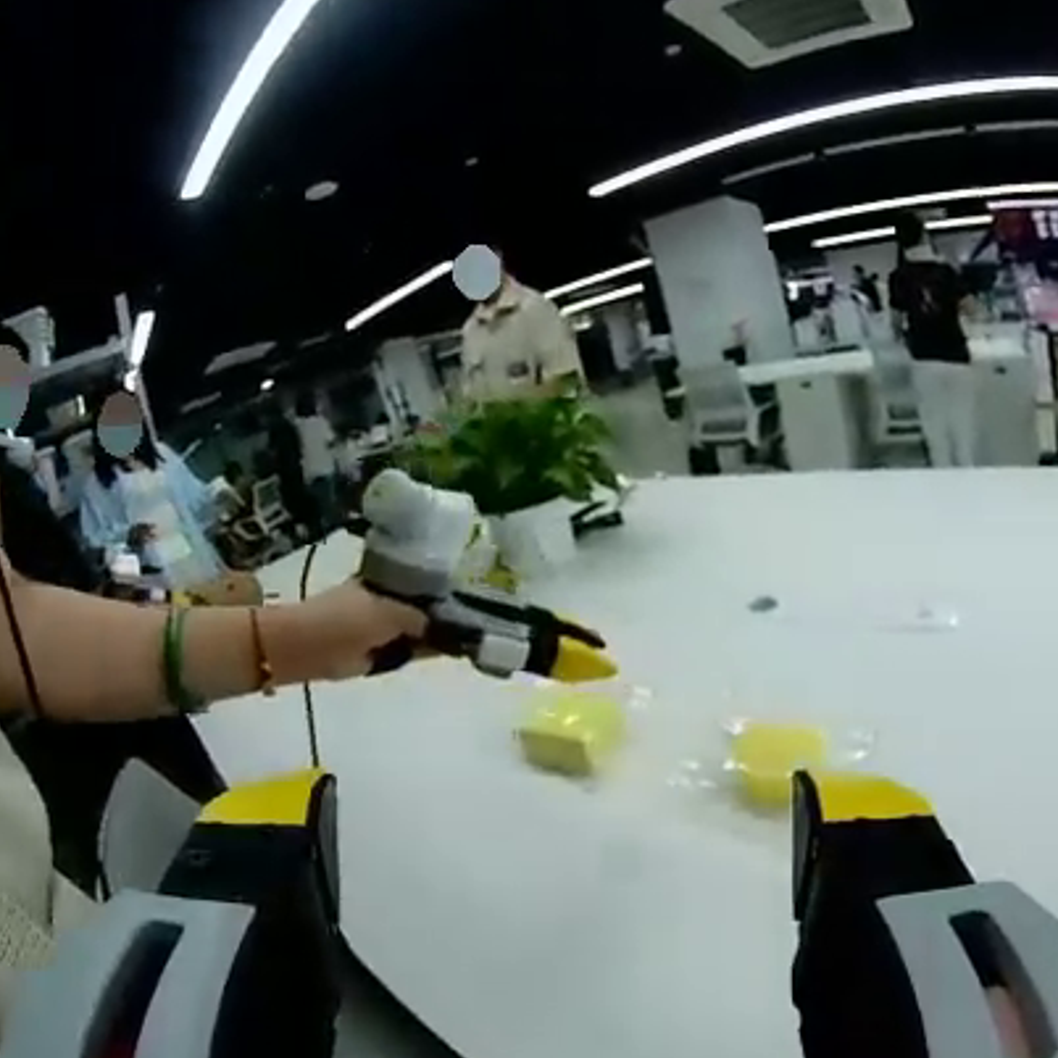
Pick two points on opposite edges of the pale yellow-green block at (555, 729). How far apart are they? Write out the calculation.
Physical size ≈ 9.5 cm
Edge pixels: (520, 724), (619, 740)
Size in the image = sqrt((619 - 520)^2 + (740 - 724)^2) = 100 px
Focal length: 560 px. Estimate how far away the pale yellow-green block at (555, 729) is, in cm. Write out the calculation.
Depth = focal length * physical size / size in the image = 560 * 9.5 / 100 = 53.2 cm
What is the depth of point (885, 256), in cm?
488.1
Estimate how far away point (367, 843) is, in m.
0.444
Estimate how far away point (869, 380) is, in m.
2.951
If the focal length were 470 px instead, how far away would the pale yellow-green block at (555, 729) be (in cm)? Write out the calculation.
Depth = focal length * physical size / size in the image = 470 * 9.5 / 100 = 44.6 cm
